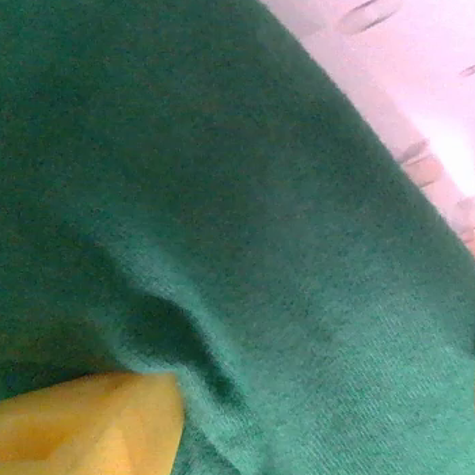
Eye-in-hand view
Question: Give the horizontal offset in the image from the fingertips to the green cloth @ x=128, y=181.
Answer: With respect to the gripper tips, the lateral displacement of the green cloth @ x=128, y=181 is 2.9 cm left.

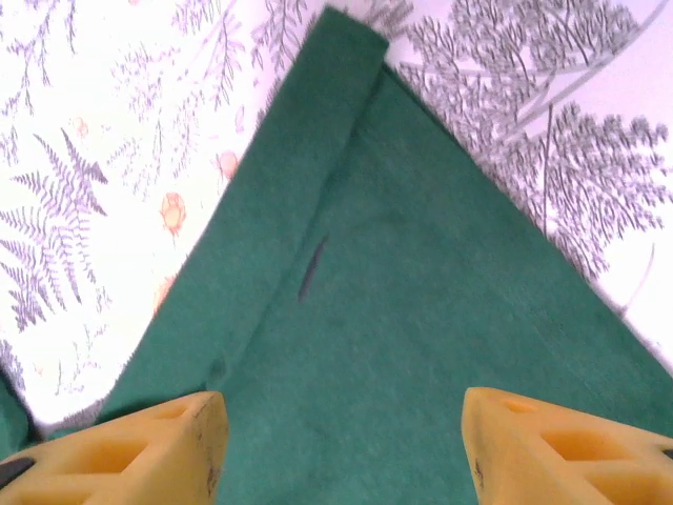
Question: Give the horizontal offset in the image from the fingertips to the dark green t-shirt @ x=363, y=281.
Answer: With respect to the gripper tips, the lateral displacement of the dark green t-shirt @ x=363, y=281 is 0.9 cm right.

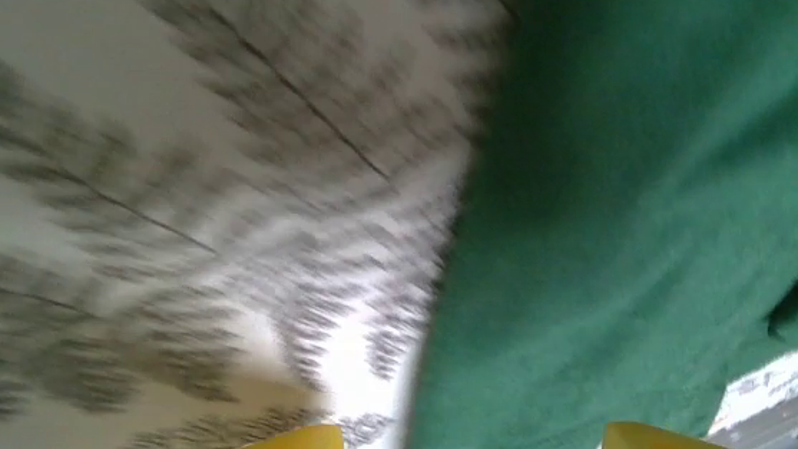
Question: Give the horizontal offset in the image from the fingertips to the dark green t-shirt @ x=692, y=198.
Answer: With respect to the gripper tips, the lateral displacement of the dark green t-shirt @ x=692, y=198 is 3.6 cm right.

